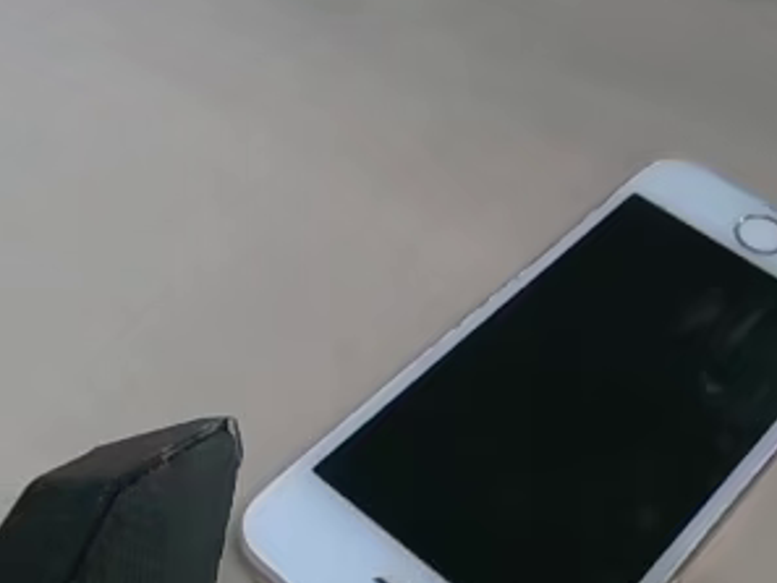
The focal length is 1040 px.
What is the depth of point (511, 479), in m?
0.158
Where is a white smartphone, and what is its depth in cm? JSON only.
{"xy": [487, 529], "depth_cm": 15.3}
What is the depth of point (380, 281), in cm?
17.8
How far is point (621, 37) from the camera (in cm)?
22.7
